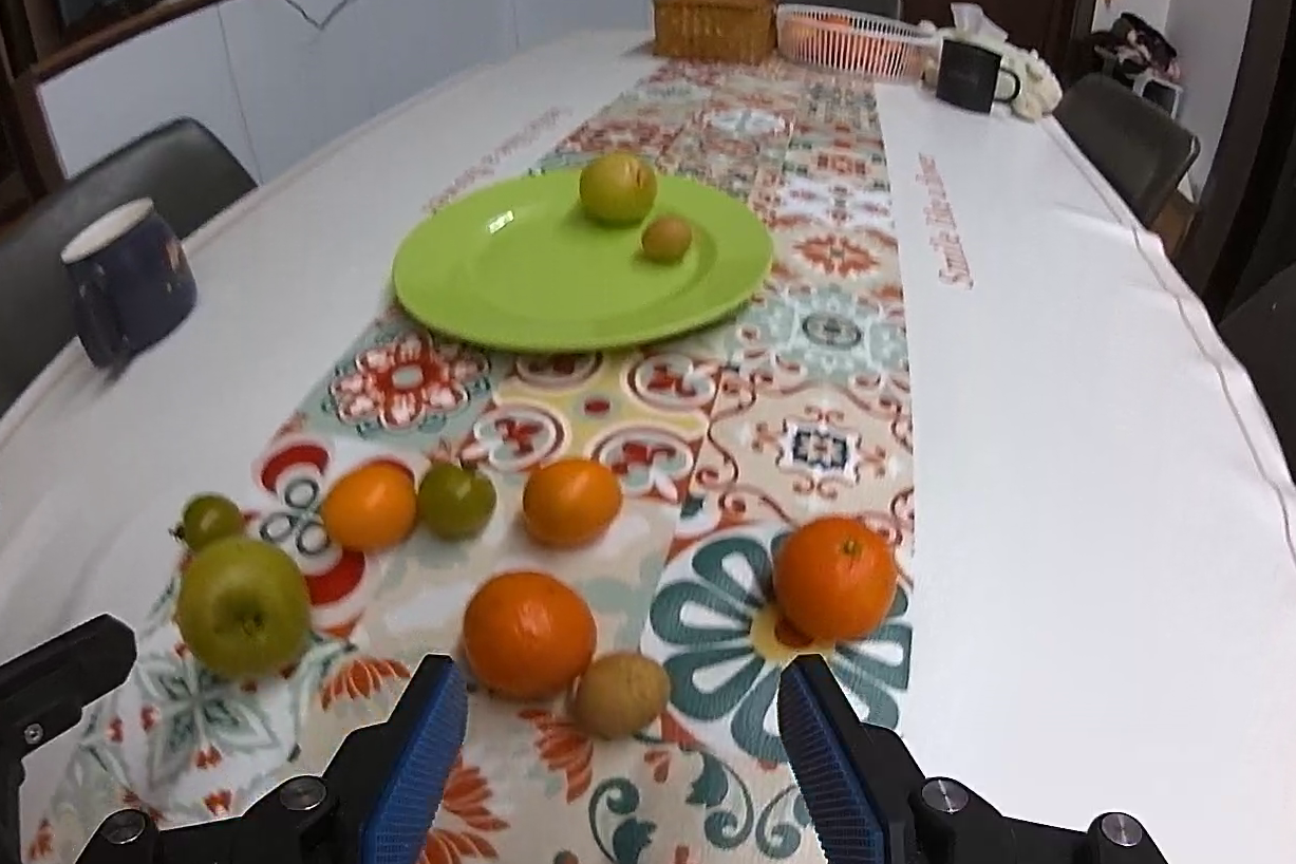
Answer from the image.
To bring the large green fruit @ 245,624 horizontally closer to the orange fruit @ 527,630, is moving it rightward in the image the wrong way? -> No.
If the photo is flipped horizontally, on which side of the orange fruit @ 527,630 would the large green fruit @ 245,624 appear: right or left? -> Right.
